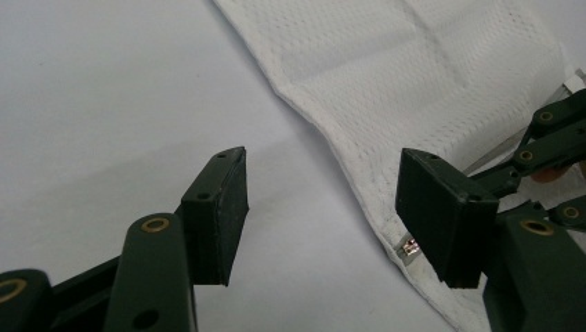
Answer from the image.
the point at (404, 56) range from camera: 21.4 cm.
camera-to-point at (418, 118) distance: 19.7 cm.
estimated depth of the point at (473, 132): 19.5 cm.
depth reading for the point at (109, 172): 13.1 cm.
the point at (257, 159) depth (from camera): 15.5 cm.
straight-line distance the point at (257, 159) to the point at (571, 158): 16.1 cm.
